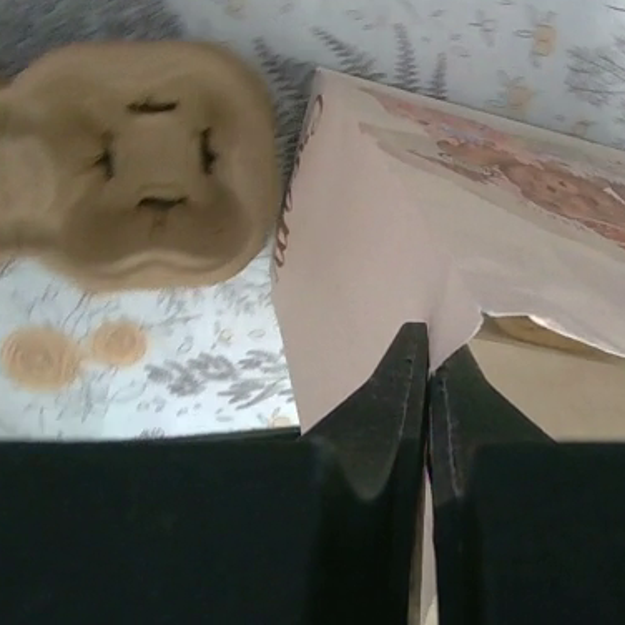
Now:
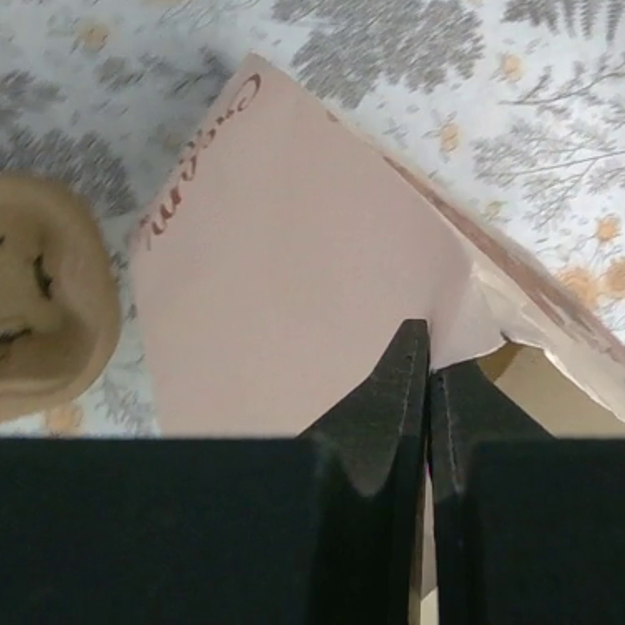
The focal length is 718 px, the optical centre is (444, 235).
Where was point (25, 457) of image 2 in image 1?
on the gripper
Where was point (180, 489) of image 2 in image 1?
on the gripper
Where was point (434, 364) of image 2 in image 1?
on the gripper
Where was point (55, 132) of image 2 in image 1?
out of view
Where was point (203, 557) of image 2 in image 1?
on the gripper
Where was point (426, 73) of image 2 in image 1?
out of view
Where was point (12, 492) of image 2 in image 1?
on the gripper
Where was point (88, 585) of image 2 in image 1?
on the gripper
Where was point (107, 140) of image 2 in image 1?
out of view
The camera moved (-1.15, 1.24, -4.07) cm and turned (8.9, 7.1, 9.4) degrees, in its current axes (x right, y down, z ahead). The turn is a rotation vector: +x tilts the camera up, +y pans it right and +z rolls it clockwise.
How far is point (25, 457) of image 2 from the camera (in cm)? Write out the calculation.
Same point in image 1: it moves with the camera, so can't triangulate
Depth ≈ 3.4 cm
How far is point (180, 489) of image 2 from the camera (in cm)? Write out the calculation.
Same point in image 1: it moves with the camera, so can't triangulate
Depth ≈ 3.3 cm
